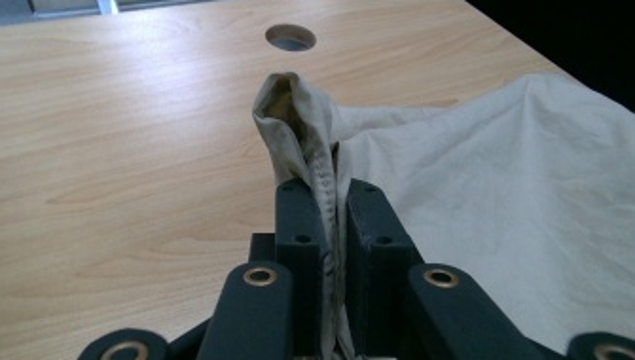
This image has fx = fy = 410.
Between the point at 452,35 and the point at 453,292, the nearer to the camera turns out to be the point at 453,292.
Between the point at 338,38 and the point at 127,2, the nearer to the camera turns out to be the point at 338,38.
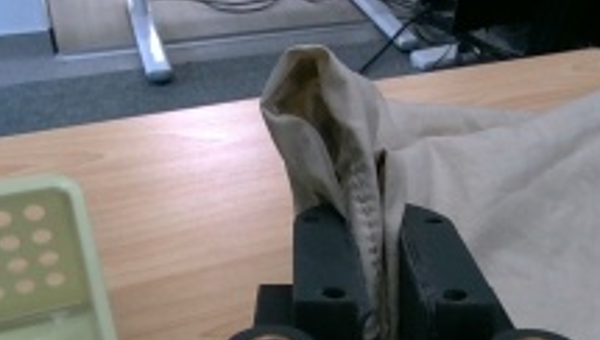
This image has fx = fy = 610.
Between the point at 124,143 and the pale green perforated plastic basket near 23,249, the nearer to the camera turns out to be the pale green perforated plastic basket near 23,249.
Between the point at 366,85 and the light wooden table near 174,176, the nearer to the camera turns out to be the point at 366,85.
